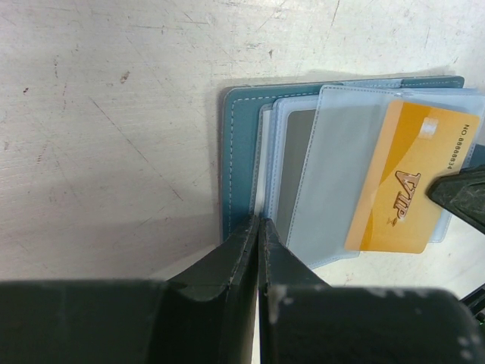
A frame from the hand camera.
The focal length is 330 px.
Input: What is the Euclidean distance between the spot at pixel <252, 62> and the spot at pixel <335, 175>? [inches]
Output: 2.6 in
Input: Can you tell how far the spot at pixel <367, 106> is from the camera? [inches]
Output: 5.8 in
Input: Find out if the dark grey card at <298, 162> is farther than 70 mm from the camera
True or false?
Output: True
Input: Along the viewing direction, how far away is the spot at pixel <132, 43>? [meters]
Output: 0.103 m
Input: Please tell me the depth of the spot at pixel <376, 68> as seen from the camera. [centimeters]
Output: 15.7 cm
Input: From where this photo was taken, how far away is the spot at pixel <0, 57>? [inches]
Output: 3.6 in
